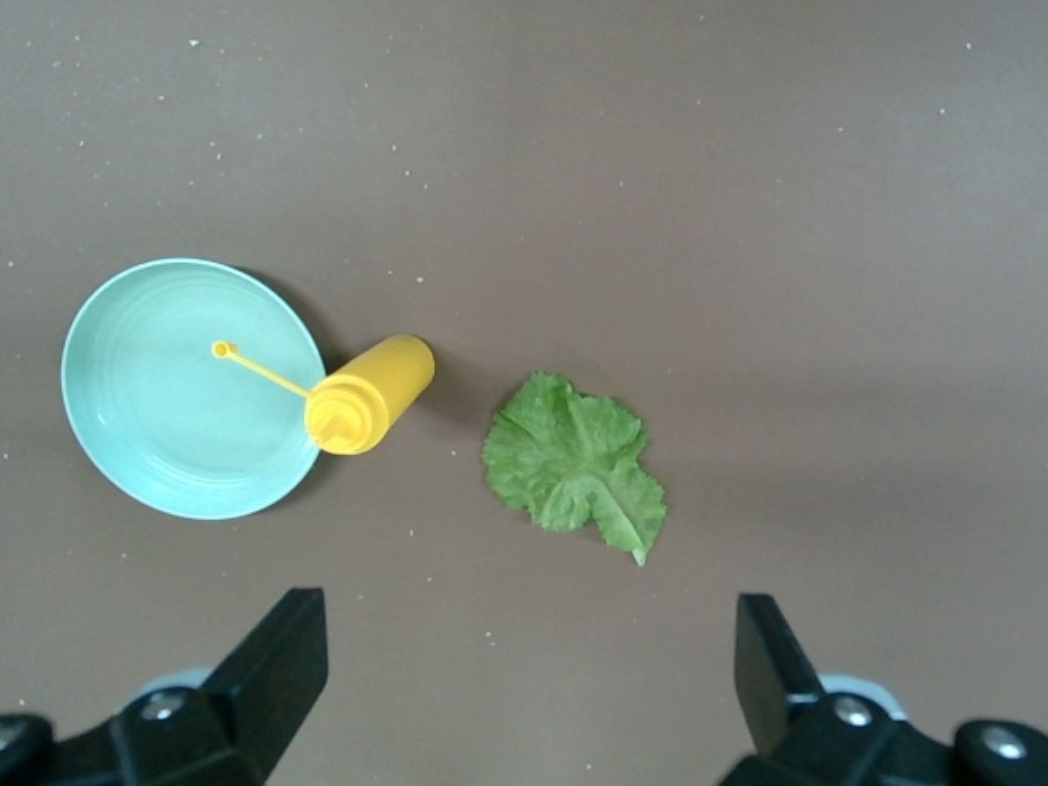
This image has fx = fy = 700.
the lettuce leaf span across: 6 in.
